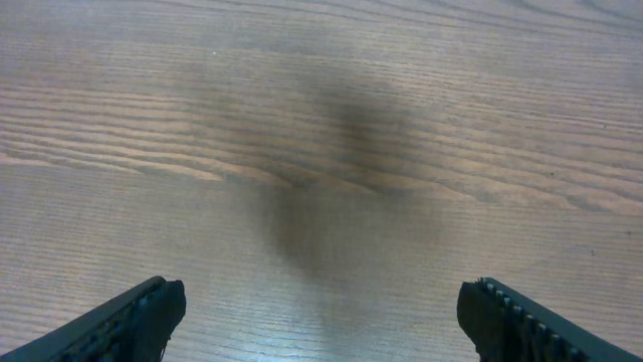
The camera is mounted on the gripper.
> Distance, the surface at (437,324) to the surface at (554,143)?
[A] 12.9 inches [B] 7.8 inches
B
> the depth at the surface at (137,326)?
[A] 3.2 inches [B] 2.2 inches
A
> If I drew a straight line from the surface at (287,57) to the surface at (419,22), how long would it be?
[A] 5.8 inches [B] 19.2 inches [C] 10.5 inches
A
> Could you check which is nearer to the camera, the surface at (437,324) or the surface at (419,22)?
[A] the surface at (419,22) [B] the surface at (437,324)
B
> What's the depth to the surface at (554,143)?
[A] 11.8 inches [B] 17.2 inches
A
